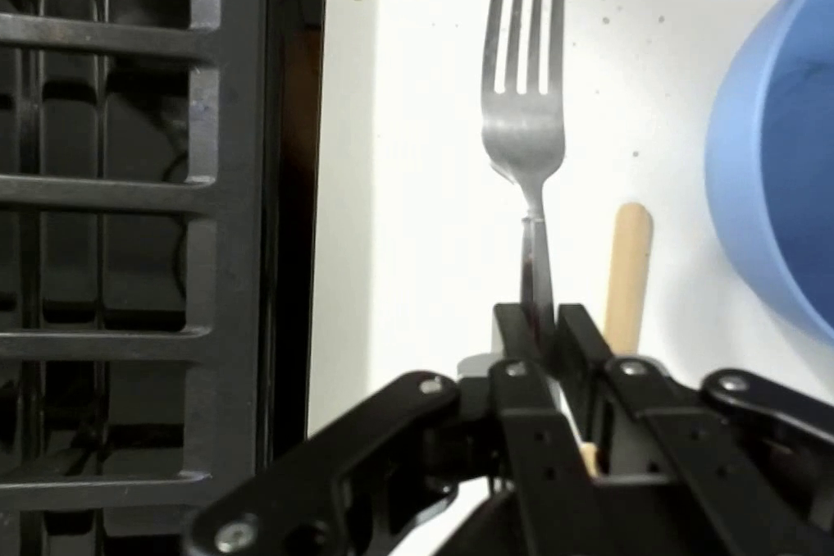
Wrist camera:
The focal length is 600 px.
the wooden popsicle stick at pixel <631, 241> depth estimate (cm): 26.5
